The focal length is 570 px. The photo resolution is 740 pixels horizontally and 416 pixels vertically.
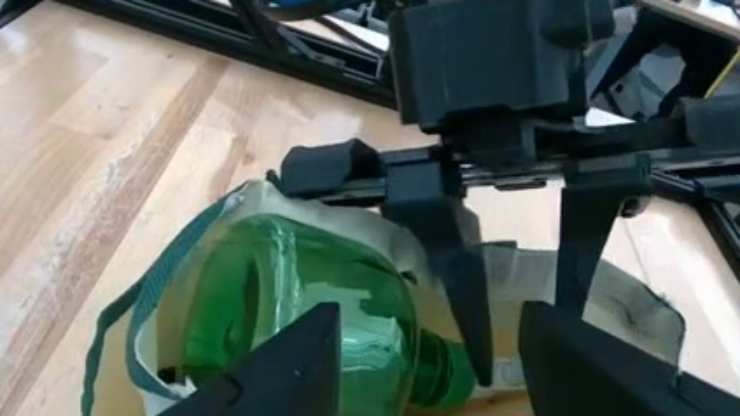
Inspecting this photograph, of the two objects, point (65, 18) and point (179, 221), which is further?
point (65, 18)

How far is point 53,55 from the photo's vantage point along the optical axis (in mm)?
483

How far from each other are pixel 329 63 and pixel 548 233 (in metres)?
0.270

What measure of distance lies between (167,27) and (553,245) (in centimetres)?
42.2

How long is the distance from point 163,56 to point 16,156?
0.191 meters

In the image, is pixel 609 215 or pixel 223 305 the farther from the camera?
pixel 609 215

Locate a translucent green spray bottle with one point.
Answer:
(375,350)

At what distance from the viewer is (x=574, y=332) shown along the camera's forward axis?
3.46 inches

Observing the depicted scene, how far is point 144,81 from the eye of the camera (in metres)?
0.496

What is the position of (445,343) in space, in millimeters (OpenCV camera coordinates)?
(29, 52, 216)

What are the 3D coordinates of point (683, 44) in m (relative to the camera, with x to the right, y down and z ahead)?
(1.270, -0.662, 2.303)

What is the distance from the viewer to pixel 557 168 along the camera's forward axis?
0.685ft

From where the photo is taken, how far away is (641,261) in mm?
525

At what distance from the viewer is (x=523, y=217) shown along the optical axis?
0.520 metres

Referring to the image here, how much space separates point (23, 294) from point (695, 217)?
25.20 inches

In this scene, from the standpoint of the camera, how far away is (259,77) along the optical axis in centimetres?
56.3

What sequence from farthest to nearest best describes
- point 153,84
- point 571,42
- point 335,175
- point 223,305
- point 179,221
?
point 153,84 → point 179,221 → point 335,175 → point 223,305 → point 571,42

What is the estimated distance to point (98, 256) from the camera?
1.125ft
